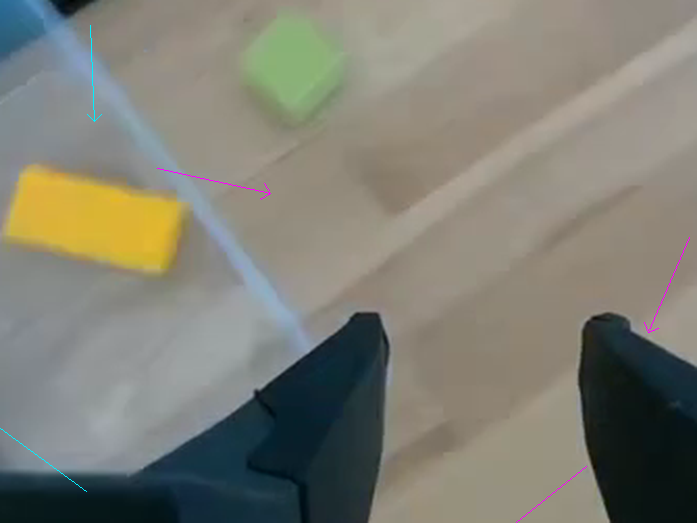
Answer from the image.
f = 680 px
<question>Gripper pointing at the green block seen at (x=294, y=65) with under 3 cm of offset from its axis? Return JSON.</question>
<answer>{"estimate": false}</answer>
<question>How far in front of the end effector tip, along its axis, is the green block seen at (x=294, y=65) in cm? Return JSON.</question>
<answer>{"estimate_cm": 16.4}</answer>
